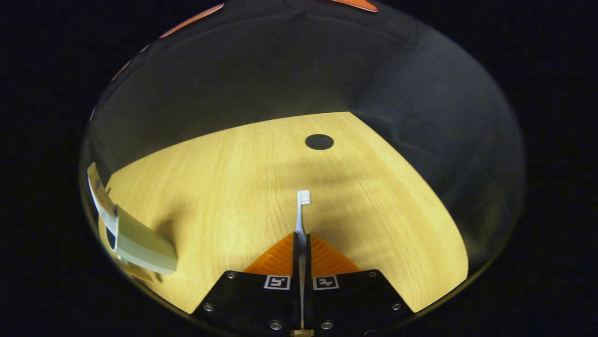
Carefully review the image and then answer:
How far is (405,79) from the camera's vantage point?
20.3 cm

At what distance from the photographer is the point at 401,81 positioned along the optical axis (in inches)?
8.26

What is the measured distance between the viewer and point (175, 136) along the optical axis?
1.013 ft

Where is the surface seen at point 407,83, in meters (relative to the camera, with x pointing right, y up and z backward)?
(0.242, 0.227, -0.208)

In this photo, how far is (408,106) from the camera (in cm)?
25.1

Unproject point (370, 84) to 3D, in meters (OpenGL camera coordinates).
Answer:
(0.158, 0.221, -0.253)

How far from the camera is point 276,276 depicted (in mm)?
64

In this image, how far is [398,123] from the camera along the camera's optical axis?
0.983ft

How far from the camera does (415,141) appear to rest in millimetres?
289

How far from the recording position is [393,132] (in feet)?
1.066
